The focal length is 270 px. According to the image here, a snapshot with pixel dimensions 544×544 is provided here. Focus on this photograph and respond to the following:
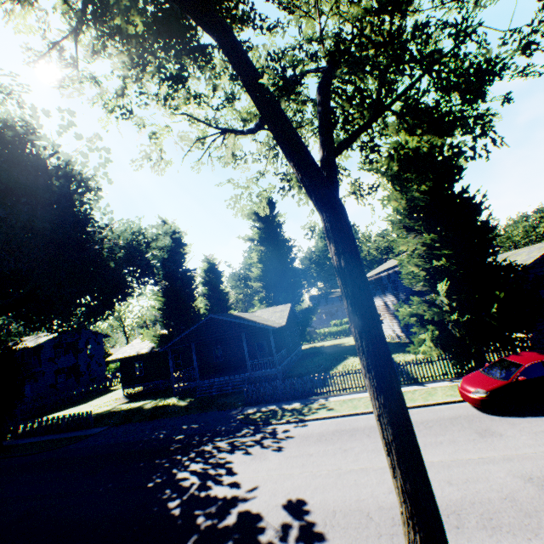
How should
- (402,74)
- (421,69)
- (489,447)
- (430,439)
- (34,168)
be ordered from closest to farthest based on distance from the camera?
(402,74), (421,69), (489,447), (430,439), (34,168)

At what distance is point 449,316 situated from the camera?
583 inches

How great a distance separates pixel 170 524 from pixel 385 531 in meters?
5.82

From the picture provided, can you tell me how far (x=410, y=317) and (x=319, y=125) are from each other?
14328mm

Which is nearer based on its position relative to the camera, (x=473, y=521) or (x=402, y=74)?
(x=402, y=74)

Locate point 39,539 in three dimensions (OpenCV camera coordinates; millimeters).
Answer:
(-7051, 8108, 8250)

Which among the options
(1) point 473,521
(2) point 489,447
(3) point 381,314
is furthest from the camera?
(3) point 381,314

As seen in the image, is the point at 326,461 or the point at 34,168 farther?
the point at 34,168

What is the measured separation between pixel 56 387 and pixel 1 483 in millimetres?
29785

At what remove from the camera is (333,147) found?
472 cm

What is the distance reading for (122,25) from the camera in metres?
3.18

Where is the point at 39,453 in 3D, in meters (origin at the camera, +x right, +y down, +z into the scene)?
(-14.17, 11.06, 16.58)

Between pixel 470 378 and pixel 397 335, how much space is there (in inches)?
842

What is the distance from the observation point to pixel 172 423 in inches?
668

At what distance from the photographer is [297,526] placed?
22.0 ft

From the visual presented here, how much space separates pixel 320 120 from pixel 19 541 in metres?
14.4

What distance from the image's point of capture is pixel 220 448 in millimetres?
12055

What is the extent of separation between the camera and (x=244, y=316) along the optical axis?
27.9 m

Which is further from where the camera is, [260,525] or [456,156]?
[260,525]

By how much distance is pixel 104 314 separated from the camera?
32.8 m

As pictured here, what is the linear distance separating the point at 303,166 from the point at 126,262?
33.3 m

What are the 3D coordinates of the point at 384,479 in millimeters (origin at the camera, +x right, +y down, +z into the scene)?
(3214, 5930, 7762)

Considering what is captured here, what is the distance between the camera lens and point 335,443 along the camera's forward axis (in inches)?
412
